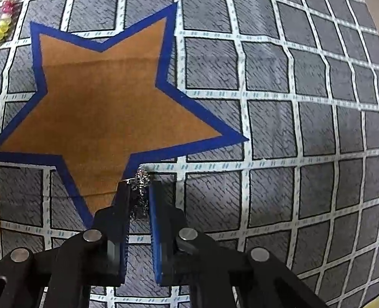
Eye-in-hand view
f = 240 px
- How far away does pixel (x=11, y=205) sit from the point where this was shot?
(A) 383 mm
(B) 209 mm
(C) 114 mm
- C
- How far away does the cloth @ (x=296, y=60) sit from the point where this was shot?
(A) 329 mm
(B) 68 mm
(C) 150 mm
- C
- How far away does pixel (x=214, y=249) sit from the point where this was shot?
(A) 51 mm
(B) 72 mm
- B
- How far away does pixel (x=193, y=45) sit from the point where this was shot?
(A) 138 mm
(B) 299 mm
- A
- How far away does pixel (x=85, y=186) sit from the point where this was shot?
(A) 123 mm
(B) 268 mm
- A
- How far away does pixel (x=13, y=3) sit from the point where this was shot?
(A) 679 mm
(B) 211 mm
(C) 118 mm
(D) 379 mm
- C
